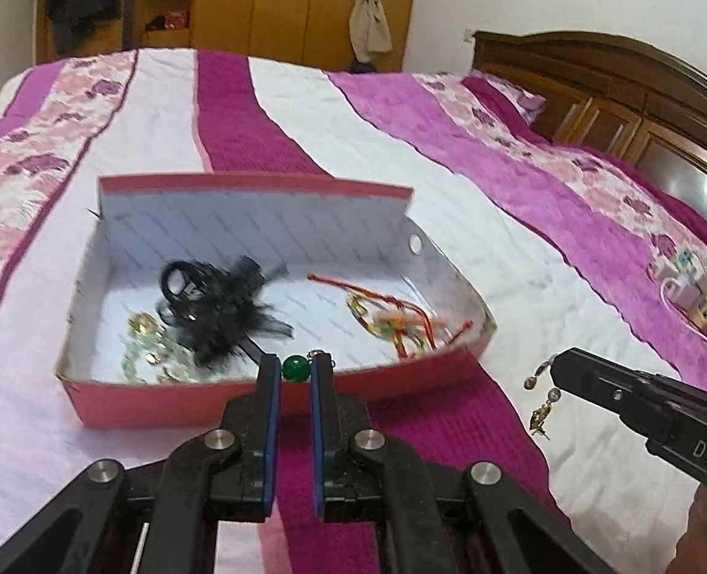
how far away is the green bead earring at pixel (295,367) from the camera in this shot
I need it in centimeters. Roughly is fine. Relative to the camera, the green bead earring at pixel (295,367) sits at a depth of 13 cm.
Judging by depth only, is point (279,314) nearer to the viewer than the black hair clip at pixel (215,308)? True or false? False
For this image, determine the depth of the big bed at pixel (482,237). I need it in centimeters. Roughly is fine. The big bed at pixel (482,237) is at a depth of 47 cm.
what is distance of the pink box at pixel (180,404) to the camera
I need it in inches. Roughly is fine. The pink box at pixel (180,404) sits 7 in from the camera.
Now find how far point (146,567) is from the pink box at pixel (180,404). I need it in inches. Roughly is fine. Measured point to point, the pink box at pixel (180,404) and point (146,567) are 6 in apart.
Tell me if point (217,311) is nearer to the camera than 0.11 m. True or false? False
